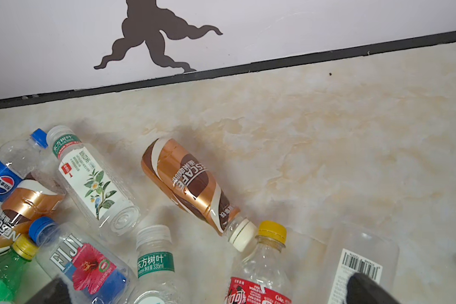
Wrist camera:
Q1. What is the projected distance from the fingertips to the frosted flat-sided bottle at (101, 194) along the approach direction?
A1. 22 cm

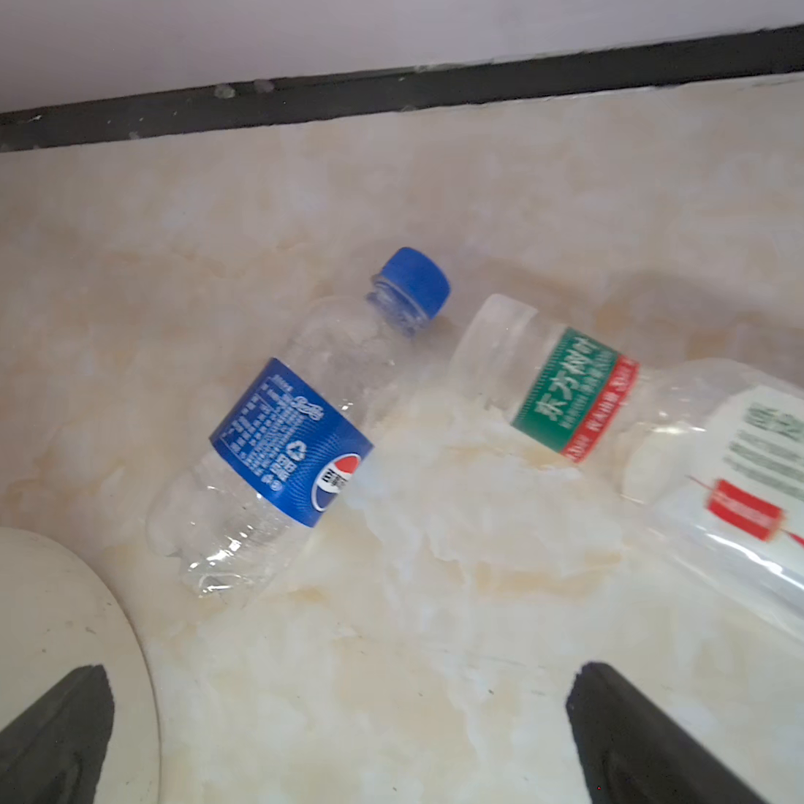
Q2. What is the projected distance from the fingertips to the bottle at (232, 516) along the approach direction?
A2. 9 cm

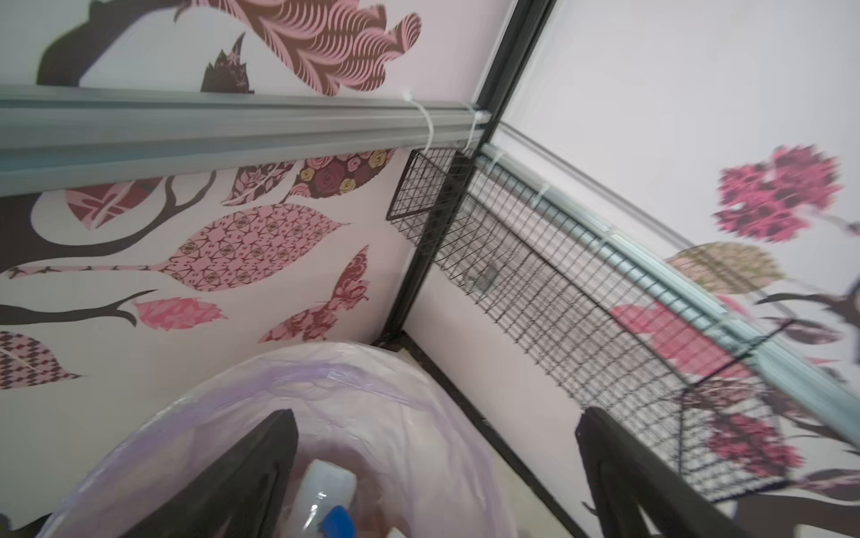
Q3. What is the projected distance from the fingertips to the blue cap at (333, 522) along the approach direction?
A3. 10 cm

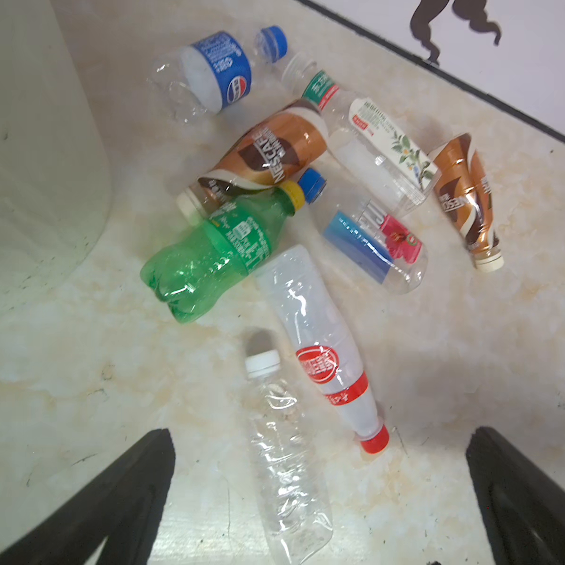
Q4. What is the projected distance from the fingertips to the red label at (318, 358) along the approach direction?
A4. 16 cm

